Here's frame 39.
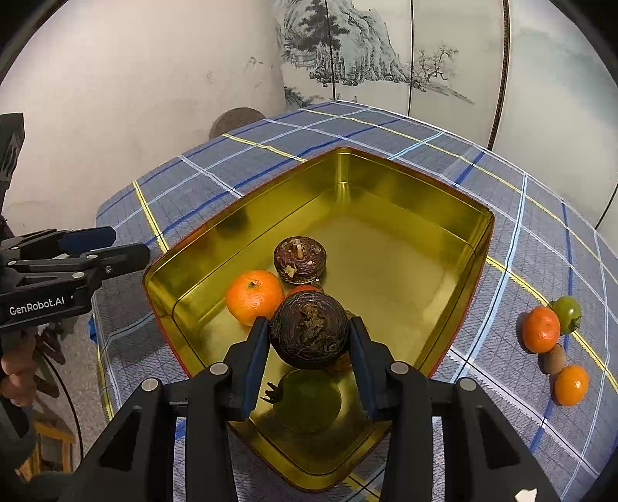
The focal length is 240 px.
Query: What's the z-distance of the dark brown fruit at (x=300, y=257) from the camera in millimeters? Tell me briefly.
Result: Roughly 172 mm.
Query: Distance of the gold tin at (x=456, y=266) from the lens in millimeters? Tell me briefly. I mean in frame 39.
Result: 183 mm, roughly.
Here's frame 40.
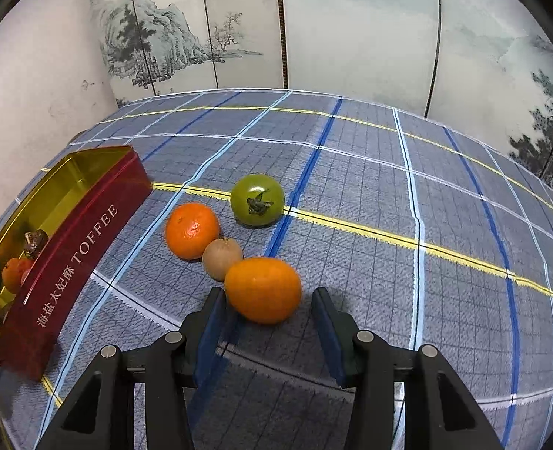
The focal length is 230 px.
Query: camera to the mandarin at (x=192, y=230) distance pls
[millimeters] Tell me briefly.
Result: Close to 131 mm.
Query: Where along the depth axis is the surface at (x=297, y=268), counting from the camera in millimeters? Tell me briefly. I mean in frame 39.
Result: 171 mm from the camera.
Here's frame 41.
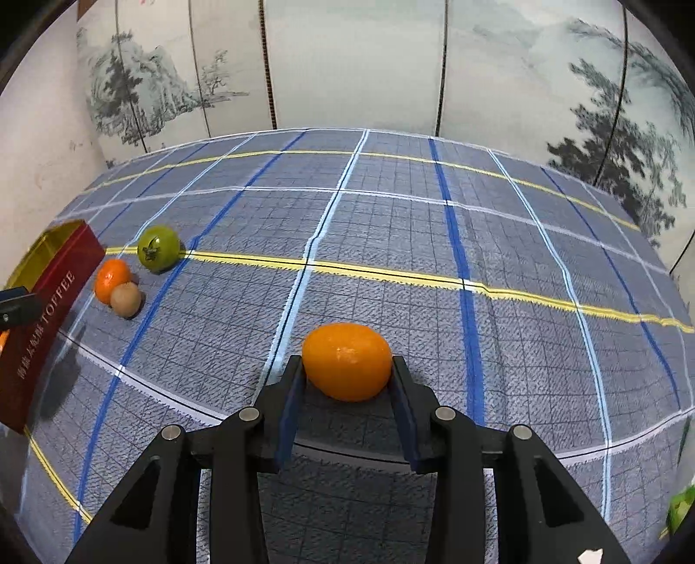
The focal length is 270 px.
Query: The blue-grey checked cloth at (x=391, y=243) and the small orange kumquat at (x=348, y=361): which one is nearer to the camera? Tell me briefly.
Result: Closer: the small orange kumquat
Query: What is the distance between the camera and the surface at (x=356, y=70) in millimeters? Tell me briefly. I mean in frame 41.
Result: The surface at (x=356, y=70) sits about 530 mm away.
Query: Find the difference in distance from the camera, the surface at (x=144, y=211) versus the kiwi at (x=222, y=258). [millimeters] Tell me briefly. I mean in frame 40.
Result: About 62 mm further away.
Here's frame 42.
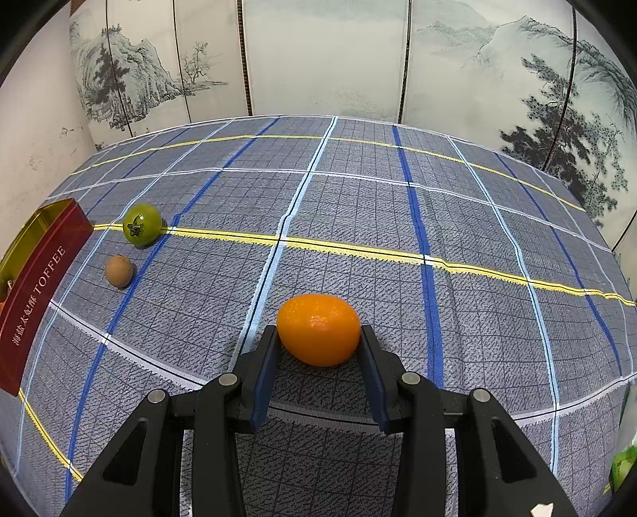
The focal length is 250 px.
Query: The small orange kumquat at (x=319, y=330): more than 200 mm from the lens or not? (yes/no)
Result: no
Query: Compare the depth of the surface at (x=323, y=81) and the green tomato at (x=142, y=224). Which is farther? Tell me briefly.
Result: The more distant is the surface at (x=323, y=81).
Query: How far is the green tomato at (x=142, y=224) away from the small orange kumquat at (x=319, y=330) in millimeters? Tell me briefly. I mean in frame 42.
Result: I'd say 165 mm.
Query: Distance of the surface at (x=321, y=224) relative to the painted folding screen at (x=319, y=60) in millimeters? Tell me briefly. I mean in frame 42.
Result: Looks like 673 mm.
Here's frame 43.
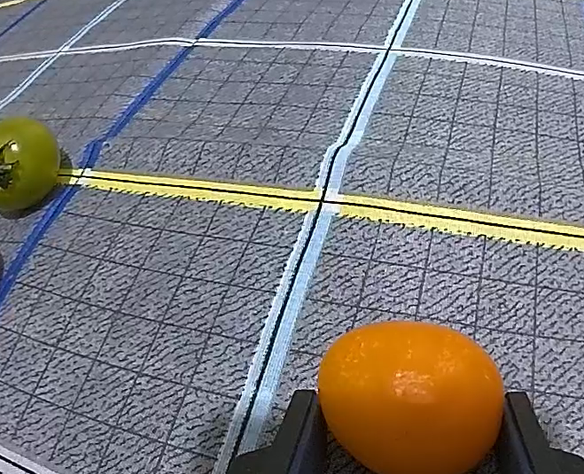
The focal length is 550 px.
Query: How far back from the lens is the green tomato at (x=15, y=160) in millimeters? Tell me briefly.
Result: Close to 184 mm.
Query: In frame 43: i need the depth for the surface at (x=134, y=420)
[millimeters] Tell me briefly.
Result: About 135 mm from the camera.
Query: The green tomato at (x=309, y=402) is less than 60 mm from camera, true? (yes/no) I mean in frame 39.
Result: no
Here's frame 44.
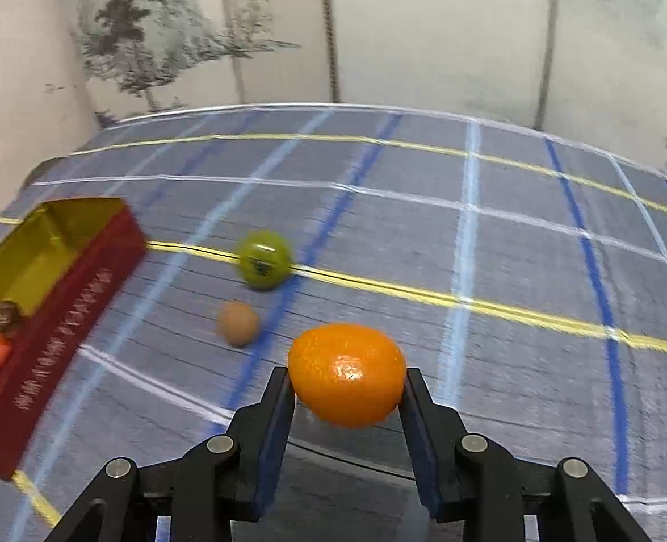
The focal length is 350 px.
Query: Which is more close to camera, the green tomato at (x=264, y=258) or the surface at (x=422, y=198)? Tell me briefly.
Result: The green tomato at (x=264, y=258) sits closer.
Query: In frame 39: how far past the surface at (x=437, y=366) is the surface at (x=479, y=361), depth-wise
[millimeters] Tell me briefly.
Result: 38 mm, approximately.
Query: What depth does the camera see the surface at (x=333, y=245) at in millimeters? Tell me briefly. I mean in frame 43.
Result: It's roughly 164 mm from the lens.
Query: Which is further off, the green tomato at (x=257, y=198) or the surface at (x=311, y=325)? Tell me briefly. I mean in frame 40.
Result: The green tomato at (x=257, y=198) is further away.
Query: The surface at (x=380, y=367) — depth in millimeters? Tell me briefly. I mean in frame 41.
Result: The camera is 101 mm from the surface at (x=380, y=367).
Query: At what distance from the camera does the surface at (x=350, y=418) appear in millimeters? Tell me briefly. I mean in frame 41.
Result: Depth: 113 mm.
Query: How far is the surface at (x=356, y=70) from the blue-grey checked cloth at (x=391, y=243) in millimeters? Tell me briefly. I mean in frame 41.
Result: Roughly 662 mm in a straight line.
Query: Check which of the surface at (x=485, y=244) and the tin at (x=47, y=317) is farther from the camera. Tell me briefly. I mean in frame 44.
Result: The surface at (x=485, y=244) is further away.
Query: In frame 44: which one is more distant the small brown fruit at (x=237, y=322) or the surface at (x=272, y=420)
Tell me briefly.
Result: The small brown fruit at (x=237, y=322) is further.
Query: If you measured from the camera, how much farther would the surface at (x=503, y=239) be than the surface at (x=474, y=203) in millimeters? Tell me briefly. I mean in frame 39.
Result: It's 32 mm deeper.
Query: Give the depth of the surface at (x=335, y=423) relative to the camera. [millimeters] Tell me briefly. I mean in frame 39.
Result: It's about 118 mm away.
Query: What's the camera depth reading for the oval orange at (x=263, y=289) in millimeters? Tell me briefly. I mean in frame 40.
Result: The camera is 100 mm from the oval orange at (x=263, y=289).
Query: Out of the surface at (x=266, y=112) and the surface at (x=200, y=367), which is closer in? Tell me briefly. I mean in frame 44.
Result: the surface at (x=200, y=367)
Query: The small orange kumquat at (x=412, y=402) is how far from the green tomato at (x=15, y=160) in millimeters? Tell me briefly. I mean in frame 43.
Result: My estimate is 165 mm.
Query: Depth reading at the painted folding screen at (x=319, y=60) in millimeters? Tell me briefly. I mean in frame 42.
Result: It's 521 mm away.
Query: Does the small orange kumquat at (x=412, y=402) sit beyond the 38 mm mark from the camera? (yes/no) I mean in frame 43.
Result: yes
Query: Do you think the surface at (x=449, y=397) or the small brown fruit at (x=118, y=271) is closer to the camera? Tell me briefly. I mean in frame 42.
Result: The surface at (x=449, y=397) is nearer the lens.
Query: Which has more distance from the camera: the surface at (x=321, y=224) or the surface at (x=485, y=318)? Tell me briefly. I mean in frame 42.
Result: The surface at (x=321, y=224) is further.
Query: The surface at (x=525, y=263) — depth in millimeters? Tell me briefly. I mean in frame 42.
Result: Somewhere near 159 mm.
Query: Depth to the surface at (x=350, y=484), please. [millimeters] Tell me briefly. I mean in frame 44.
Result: 133 mm, roughly.
